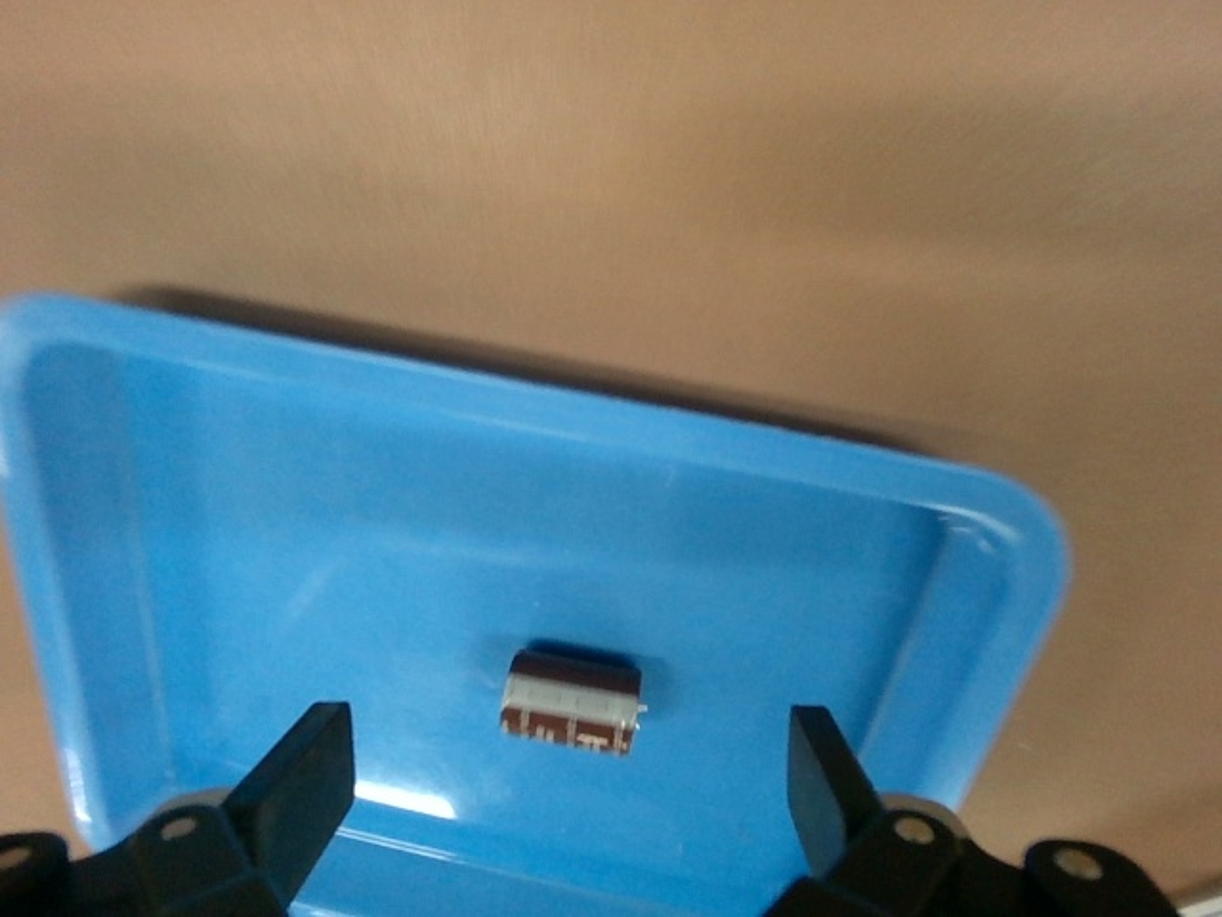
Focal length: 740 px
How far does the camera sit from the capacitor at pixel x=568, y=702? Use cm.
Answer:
26cm
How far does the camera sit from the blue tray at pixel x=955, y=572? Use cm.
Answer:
24cm
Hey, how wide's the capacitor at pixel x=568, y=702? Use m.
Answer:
0.05m
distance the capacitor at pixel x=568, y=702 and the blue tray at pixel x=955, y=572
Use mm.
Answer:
136mm
